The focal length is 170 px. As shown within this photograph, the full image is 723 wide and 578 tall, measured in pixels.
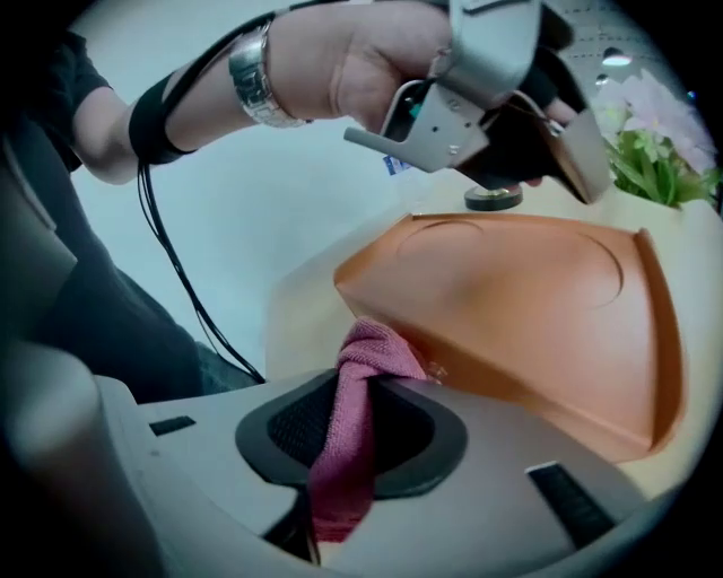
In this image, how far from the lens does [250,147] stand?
367 mm

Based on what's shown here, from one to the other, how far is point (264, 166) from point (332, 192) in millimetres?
224

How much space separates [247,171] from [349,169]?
0.32 m

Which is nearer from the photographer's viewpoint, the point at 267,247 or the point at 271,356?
the point at 271,356

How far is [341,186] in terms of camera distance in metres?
0.51

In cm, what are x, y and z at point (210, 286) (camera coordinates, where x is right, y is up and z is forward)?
(-49.1, 0.3, 46.4)

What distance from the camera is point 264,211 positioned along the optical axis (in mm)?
454

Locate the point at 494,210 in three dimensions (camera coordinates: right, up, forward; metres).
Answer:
(0.273, 0.154, 0.270)

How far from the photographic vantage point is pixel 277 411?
0.179 feet

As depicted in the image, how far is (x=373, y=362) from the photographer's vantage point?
96 mm

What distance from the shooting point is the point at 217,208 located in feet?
1.31

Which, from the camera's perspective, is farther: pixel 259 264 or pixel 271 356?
pixel 259 264

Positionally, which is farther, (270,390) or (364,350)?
(364,350)

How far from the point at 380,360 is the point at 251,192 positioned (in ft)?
1.85

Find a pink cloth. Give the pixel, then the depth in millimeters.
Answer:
(367, 356), 98 millimeters

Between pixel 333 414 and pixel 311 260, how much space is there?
513 millimetres

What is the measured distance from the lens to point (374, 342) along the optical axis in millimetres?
102

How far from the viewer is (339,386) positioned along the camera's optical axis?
9.4cm

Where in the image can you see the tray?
[531,306]
